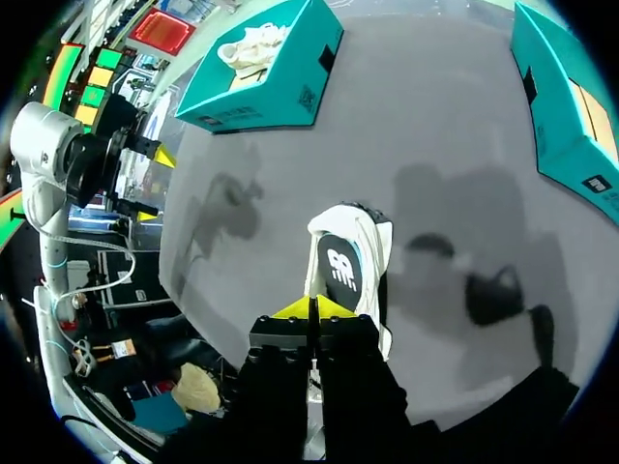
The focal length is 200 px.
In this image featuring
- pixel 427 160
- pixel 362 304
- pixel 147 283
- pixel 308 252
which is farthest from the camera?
pixel 147 283

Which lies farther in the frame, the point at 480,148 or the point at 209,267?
the point at 209,267

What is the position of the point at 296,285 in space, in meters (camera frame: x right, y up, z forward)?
(-0.030, -0.111, 0.346)

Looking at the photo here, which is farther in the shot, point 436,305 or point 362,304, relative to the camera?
point 436,305

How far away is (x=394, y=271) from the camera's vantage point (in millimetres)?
268

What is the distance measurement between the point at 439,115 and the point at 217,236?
1.728 feet

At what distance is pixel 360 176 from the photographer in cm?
30.1

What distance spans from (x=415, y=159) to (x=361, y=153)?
0.085m

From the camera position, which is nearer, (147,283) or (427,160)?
(427,160)

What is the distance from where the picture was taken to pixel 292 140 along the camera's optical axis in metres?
0.369

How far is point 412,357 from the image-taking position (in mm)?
239

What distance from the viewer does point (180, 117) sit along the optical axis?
1.307 ft

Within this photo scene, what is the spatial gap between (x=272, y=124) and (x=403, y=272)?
0.362m

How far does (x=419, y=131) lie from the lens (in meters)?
0.256

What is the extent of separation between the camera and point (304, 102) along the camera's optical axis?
0.999 ft

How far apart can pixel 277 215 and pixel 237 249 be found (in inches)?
5.27

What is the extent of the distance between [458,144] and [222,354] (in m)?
0.712

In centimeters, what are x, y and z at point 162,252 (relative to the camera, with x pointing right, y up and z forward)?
(-63.6, -12.8, 68.2)

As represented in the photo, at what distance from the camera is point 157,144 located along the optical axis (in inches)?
8.02

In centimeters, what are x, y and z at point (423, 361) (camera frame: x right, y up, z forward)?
(16.9, -21.4, 22.9)

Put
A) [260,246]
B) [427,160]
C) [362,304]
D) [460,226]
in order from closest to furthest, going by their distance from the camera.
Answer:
1. [362,304]
2. [460,226]
3. [427,160]
4. [260,246]

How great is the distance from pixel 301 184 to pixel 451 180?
0.797 ft

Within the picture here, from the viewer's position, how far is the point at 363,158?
0.300 meters
